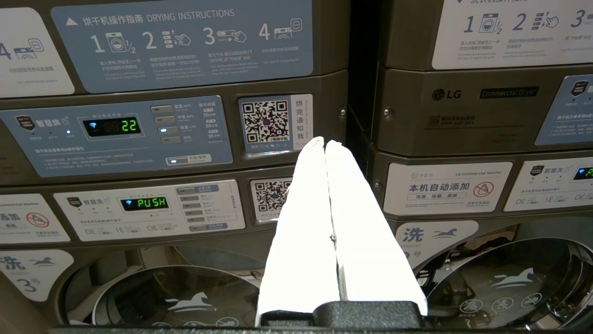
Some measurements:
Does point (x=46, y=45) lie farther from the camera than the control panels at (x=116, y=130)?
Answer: no
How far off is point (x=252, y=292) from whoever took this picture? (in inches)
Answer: 25.9 in
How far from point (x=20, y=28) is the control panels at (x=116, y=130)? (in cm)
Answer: 14.0 cm
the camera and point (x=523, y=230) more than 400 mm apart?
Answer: yes
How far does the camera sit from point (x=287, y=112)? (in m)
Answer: 0.422 m
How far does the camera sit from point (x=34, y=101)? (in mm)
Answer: 387 mm
